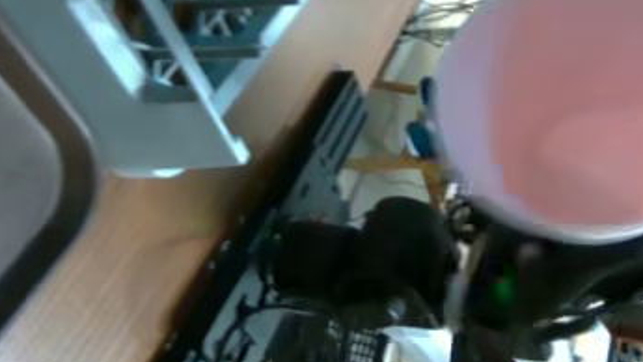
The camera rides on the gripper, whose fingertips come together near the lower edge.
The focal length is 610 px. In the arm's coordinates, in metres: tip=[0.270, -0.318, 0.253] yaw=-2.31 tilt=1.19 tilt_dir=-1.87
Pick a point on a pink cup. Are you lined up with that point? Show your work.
Pink cup: at (601, 94)
Going straight down, the gripper lands: left of the image
Error right in the image ≈ 0.115 m
Error up in the image ≈ 0.044 m
Image right, in the arm's axes = (cos(yaw), sin(yaw)) = (cos(-2.31), sin(-2.31)) = (-0.674, -0.739)
Image up, in the arm's axes = (-sin(yaw), cos(yaw)) = (0.739, -0.674)
Move = error right × image right + error up × image up = 0.115 × (-0.674, -0.739) + 0.044 × (0.739, -0.674) = (-0.045, -0.115) m
New position = tip + move = (0.270, -0.318) + (-0.045, -0.115) = (0.225, -0.433) m
Length of the move = √((-0.045)² + (-0.115)²) = 0.123 m
Lined up (within 0.02 m)? 0.123 ≥ 0.02, so no
